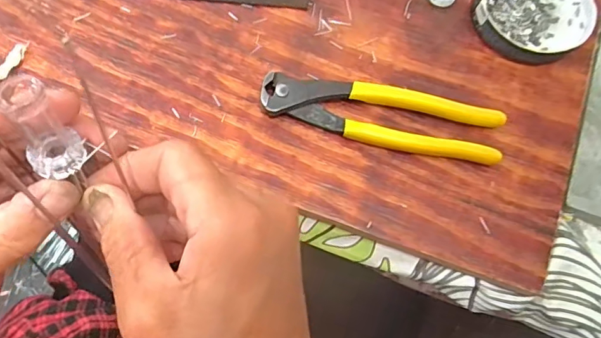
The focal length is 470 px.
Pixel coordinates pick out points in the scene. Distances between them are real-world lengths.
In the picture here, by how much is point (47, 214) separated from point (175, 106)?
0.532ft

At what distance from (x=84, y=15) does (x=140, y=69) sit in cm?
6.3

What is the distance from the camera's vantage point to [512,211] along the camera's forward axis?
13.44 inches

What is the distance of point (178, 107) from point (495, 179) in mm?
226

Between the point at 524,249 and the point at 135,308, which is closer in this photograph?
the point at 135,308

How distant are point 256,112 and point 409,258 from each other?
0.150 m

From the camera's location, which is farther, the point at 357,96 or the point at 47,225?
the point at 357,96

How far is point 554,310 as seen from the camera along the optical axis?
1.121ft

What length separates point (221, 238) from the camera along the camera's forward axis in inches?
6.58

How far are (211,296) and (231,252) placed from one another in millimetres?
18

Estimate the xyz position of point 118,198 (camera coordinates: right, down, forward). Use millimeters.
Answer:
(-75, 12, 188)

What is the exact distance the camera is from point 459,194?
1.116 feet

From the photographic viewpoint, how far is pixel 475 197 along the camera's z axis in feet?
1.119

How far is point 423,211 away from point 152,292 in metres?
0.214

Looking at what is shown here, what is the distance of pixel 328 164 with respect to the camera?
1.095 feet

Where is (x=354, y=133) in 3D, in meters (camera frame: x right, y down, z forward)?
(0.035, -0.024, 0.334)

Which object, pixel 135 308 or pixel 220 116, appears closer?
pixel 135 308

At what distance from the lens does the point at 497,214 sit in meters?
0.340

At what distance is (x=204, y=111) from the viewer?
0.333 m

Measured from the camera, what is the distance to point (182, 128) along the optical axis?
1.076ft

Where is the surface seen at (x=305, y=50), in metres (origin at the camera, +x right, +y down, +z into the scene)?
(0.002, -0.086, 0.359)
